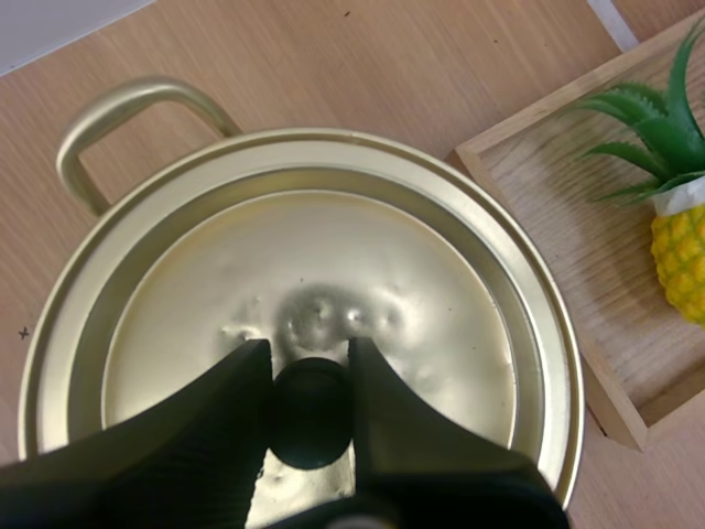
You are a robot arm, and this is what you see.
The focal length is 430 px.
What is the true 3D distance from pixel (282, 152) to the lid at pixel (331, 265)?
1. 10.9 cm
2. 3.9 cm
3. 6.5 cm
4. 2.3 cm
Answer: 2
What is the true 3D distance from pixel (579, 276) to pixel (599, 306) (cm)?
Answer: 1.8 cm
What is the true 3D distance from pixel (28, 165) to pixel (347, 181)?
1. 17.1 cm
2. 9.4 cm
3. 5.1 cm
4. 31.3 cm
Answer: 1
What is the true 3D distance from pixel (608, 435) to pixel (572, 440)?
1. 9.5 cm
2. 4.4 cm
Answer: 1
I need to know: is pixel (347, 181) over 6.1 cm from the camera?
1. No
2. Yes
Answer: 2
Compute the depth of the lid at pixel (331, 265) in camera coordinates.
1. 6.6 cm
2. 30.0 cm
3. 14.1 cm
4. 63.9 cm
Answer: 3
